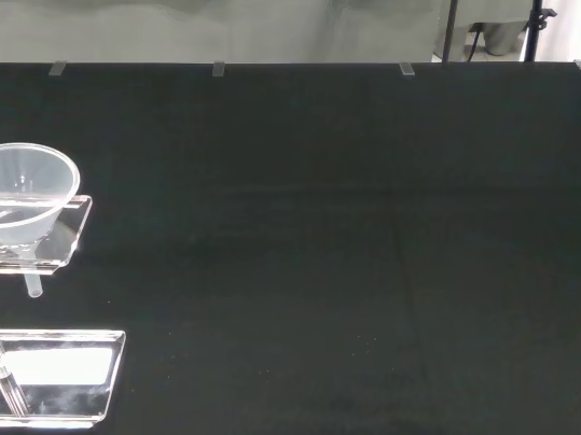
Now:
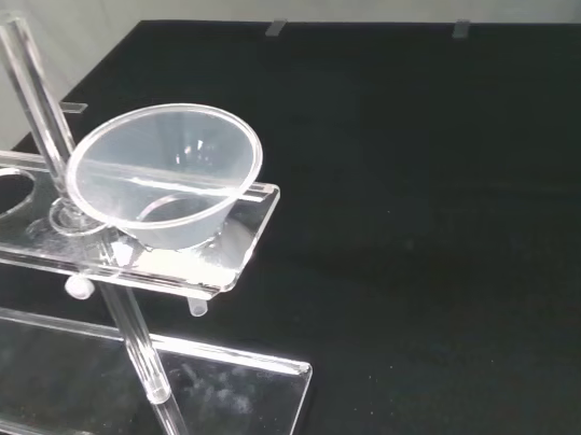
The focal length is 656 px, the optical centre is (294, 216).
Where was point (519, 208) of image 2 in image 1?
[268, 205]
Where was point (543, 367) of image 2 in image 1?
[287, 309]
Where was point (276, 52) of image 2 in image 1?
[63, 90]
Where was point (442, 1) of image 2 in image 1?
[205, 42]
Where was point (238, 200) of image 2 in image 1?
[63, 208]
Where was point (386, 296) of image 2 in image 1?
[176, 277]
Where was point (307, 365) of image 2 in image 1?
[121, 332]
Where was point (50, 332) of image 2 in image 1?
out of view
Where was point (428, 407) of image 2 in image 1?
[212, 346]
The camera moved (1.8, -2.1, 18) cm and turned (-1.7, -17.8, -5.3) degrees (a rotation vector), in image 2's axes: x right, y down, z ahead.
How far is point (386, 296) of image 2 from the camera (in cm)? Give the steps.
Same point in image 1: (176, 277)
Lens distortion: small
Without the rotation = (176, 277) rotated by (1.7, 17.8, 5.3) degrees = (377, 255)
Parallax in y = 255 - 296 = -41 px
Pixels from centre = 255 - 216 = 39 px
Depth = (focal length * move down - pixels from centre * move ahead) / parallax = (656 * (-2.1) - 39 * 18) / (-41) = (-1377.6 - 702) / (-41) = -2079.6 / (-41) = 50.7 cm
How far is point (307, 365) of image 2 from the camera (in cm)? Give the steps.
Same point in image 1: (121, 332)
Lens distortion: small
Without the rotation = (121, 332) rotated by (1.7, 17.8, 5.3) degrees = (320, 302)
Parallax in y = 302 - 365 = -63 px
Pixels from centre = 302 - 216 = 86 px
Depth = (focal length * move down - pixels from centre * move ahead) / parallax = (656 * (-2.1) - 86 * 18) / (-63) = (-1377.6 - 1548) / (-63) = -2925.6 / (-63) = 46.4 cm
